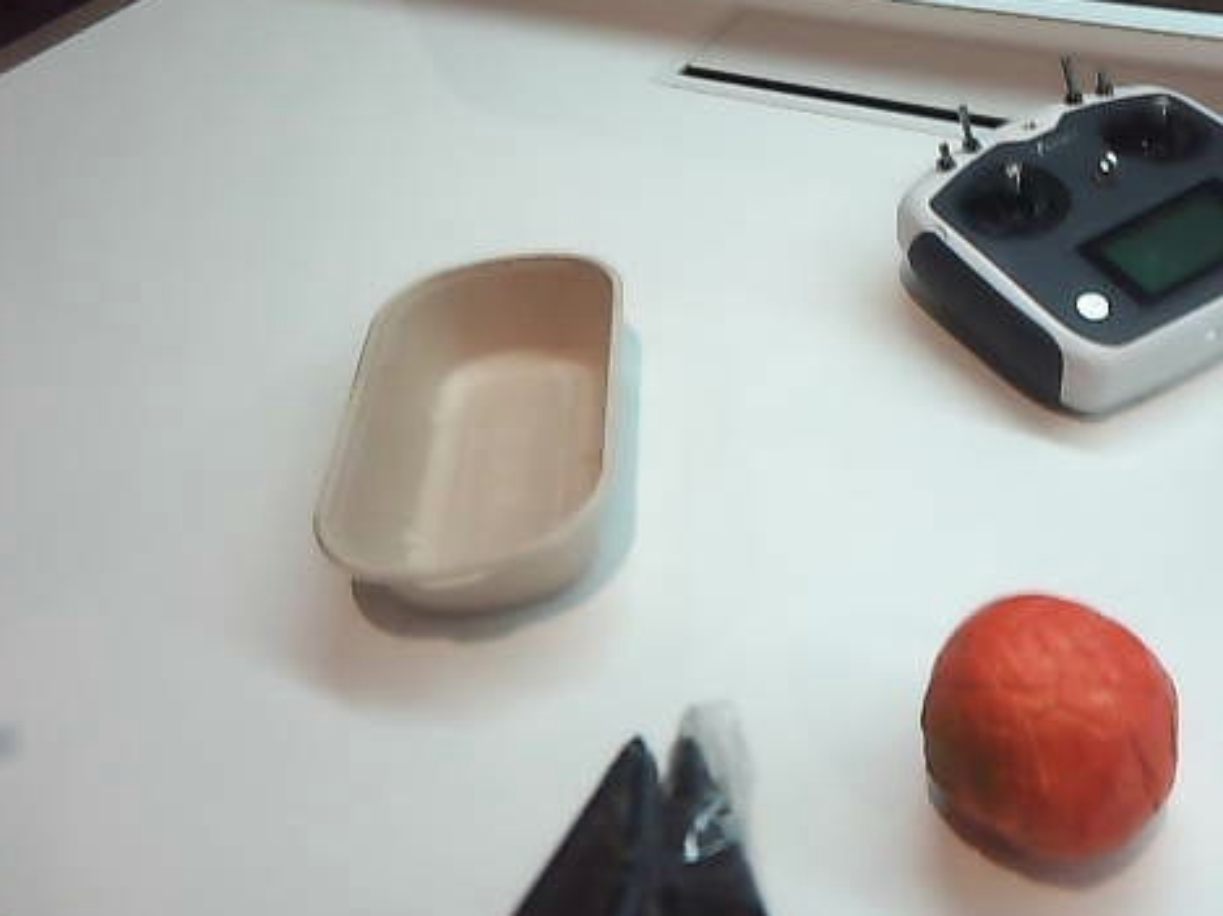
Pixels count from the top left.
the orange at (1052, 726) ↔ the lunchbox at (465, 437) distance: 0.309 metres
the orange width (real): 0.072 metres
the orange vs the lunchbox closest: The orange
